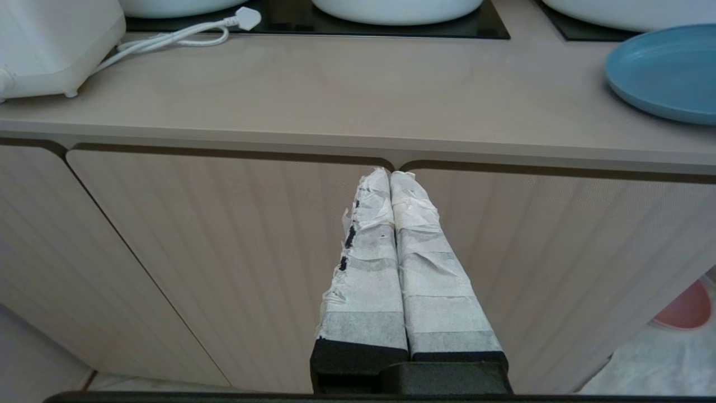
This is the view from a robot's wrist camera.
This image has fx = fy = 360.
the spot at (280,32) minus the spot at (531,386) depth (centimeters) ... -21.2
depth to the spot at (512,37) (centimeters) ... 57.6
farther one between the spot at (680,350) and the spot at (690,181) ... spot at (680,350)
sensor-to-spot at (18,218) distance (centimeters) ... 57.1
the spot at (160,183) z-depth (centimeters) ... 47.1
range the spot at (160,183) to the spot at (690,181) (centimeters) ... 61.1
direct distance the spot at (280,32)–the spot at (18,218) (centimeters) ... 50.9
